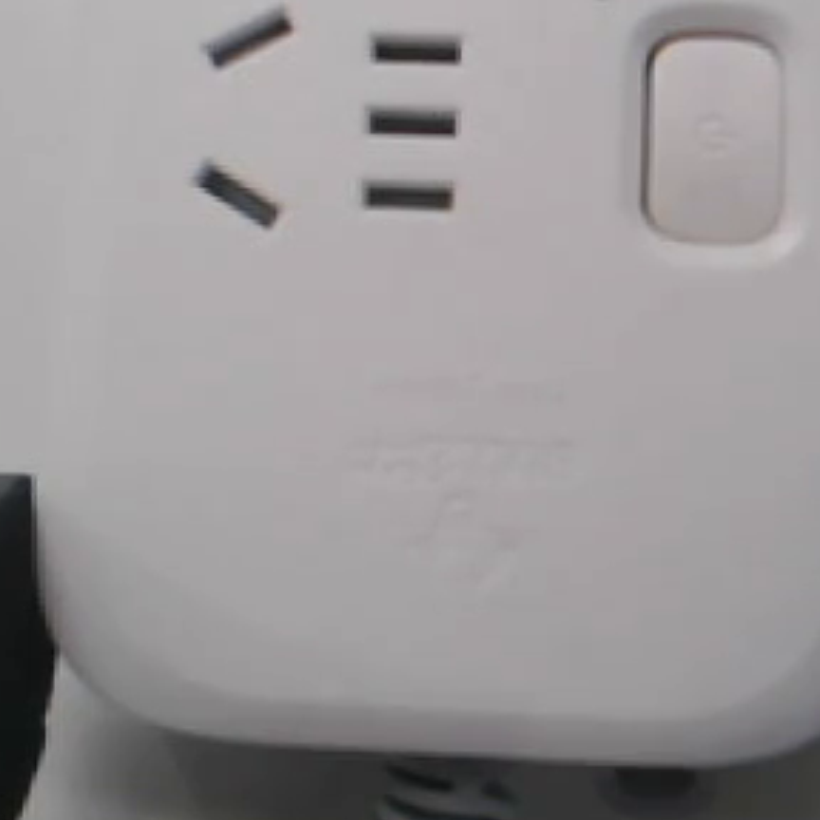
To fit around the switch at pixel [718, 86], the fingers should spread eleven millimetres.
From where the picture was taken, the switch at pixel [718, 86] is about one hundred fourteen millimetres away.
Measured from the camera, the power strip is one hundred nine millimetres away.
